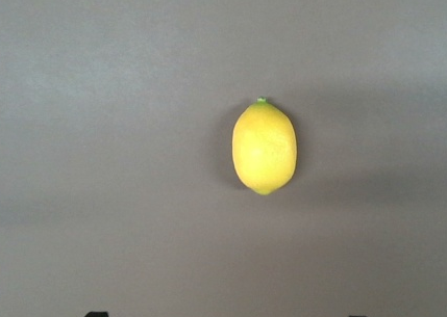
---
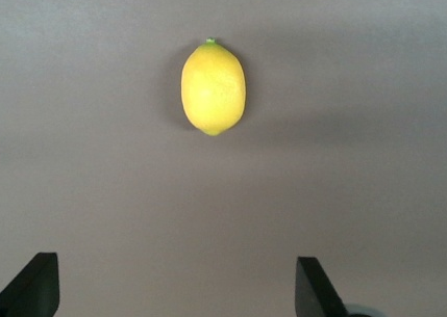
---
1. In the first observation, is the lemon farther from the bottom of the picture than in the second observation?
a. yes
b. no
b.
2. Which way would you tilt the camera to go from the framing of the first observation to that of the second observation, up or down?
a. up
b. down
b.
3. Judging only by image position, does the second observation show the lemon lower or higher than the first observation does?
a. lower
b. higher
b.
